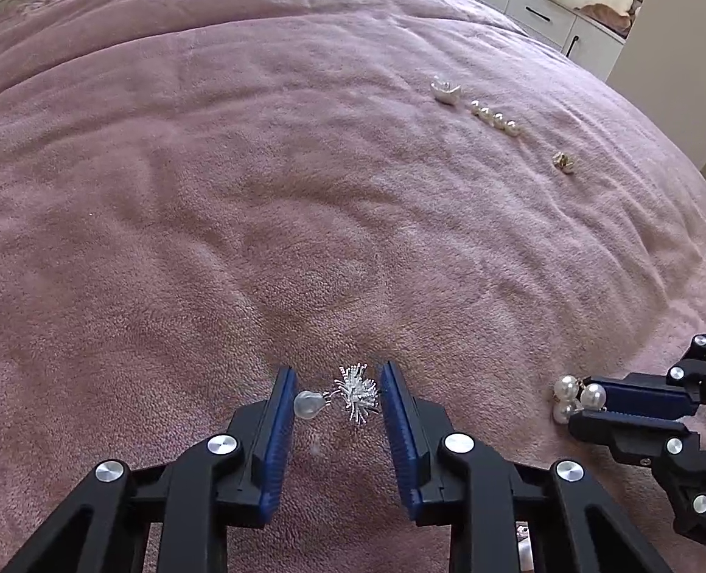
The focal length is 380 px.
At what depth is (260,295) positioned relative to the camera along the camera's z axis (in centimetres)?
15.0

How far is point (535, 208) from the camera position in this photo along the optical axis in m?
0.213

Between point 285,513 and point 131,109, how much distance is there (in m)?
0.277

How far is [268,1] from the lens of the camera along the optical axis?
14.67 inches

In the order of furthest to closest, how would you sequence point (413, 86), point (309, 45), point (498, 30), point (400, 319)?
point (498, 30)
point (309, 45)
point (413, 86)
point (400, 319)

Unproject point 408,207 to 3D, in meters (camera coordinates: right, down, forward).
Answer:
(0.030, -0.042, 0.194)

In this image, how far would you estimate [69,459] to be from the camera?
0.315ft

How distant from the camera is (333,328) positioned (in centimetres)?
14.8

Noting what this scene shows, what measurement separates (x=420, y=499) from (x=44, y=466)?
0.132 meters

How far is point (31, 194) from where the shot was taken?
0.164 metres

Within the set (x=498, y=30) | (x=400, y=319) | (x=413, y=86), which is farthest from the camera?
(x=498, y=30)

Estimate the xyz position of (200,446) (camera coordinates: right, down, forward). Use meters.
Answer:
(-0.035, 0.038, 0.076)

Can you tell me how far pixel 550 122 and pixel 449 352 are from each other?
262 mm

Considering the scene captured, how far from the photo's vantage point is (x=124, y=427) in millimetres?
109

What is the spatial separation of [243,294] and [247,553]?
100 millimetres

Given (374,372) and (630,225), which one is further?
(630,225)

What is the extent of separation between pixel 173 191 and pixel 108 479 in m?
0.153

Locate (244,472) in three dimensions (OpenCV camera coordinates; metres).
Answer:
(-0.024, 0.042, 0.074)

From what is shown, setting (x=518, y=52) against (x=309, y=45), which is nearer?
(x=309, y=45)

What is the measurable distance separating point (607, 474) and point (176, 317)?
20.3 centimetres

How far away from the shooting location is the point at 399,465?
0.086 metres

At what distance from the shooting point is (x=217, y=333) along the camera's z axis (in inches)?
5.42

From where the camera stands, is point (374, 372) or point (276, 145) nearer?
point (374, 372)
